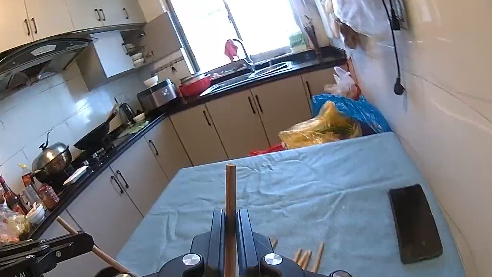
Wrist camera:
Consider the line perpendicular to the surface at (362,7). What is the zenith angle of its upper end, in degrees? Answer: 78 degrees
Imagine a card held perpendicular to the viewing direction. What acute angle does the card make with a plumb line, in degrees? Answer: 22 degrees
